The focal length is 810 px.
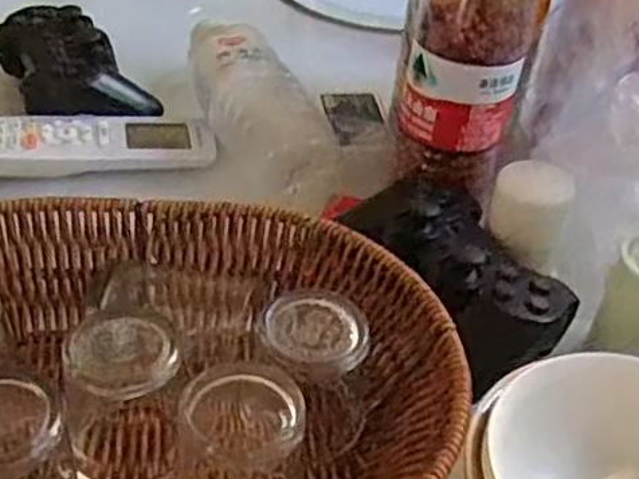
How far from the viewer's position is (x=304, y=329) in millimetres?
329

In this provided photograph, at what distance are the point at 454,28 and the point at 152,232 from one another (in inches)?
7.69

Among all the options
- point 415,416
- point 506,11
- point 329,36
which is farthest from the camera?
point 329,36

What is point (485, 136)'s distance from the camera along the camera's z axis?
0.47 meters

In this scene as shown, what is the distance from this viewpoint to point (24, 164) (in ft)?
1.68

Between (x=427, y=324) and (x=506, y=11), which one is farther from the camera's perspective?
(x=506, y=11)

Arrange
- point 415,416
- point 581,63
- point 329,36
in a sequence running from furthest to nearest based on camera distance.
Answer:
1. point 329,36
2. point 581,63
3. point 415,416

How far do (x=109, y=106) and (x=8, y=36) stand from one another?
124 millimetres

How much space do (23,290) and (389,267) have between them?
180 mm

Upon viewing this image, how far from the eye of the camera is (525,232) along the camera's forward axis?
444mm

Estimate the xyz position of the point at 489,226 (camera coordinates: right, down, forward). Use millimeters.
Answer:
(95, -7, 461)

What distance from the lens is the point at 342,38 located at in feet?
2.52

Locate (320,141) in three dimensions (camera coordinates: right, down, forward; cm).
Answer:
(0.0, -5.9, 49.0)

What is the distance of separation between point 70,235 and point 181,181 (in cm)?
14.4

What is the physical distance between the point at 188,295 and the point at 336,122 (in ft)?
0.68

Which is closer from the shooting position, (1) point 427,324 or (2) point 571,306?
(1) point 427,324

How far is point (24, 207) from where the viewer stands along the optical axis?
393mm

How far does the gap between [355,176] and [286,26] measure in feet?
0.99

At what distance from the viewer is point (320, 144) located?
491mm

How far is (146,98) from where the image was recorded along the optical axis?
582mm

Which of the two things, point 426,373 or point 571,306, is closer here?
point 426,373

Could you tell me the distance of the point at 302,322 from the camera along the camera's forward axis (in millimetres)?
332

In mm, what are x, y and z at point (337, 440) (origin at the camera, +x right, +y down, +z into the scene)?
(8, 91, 364)
